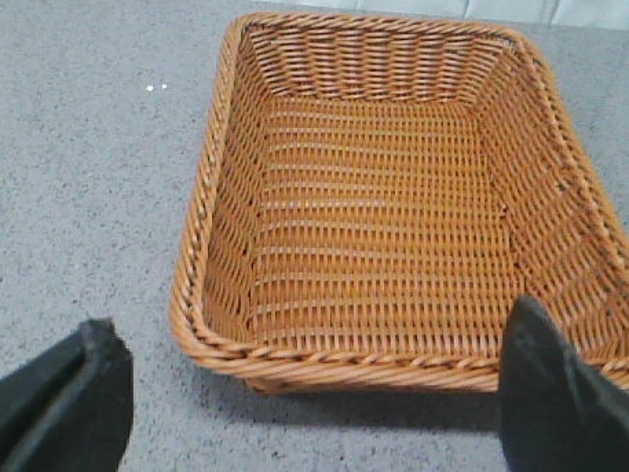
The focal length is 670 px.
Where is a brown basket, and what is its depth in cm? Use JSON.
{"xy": [394, 183], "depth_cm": 47.9}
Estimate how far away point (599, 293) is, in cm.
36.8
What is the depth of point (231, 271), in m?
0.373
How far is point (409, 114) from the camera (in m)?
0.549
